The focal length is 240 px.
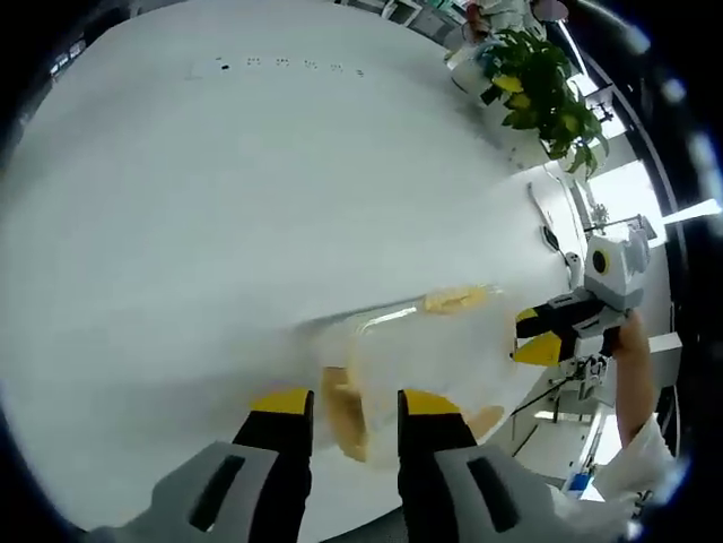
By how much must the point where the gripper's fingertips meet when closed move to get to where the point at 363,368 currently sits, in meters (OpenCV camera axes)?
(0.007, 0.026, 0.072)

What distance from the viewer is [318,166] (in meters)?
0.21

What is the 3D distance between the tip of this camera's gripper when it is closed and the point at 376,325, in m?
0.09

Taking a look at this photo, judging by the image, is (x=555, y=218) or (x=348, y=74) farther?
(x=555, y=218)

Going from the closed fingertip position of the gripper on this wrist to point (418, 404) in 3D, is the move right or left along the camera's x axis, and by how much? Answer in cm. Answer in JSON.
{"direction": "right", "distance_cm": 3.0}

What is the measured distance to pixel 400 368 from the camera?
212mm

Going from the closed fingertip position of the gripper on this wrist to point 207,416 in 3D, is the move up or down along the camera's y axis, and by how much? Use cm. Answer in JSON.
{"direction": "down", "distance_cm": 5.5}

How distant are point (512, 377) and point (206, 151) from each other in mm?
488

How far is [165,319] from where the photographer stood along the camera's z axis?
0.14 metres

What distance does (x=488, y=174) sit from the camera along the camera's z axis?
362 millimetres

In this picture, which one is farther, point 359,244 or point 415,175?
point 415,175

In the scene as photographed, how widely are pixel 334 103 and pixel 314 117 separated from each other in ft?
0.15

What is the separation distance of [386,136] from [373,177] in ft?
0.26

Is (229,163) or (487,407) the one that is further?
(487,407)

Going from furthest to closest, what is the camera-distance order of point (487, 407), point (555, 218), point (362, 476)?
point (555, 218)
point (487, 407)
point (362, 476)

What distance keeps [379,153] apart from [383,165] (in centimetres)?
1.8

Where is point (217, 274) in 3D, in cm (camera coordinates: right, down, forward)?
(-10.7, -0.4, 16.0)

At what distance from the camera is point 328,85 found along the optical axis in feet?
0.80

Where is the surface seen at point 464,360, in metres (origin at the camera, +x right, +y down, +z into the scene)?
(0.126, 0.095, 0.251)

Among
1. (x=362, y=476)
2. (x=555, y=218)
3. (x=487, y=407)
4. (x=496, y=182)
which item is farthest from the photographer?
(x=555, y=218)

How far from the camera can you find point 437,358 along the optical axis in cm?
23.3

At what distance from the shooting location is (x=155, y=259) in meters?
0.14

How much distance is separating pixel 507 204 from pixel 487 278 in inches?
7.63

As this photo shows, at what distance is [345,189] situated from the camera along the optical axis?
0.725 feet

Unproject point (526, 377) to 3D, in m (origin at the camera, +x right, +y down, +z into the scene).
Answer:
(0.296, 0.171, 0.316)

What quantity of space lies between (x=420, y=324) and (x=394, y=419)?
0.10 meters

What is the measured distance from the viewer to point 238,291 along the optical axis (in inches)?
6.51
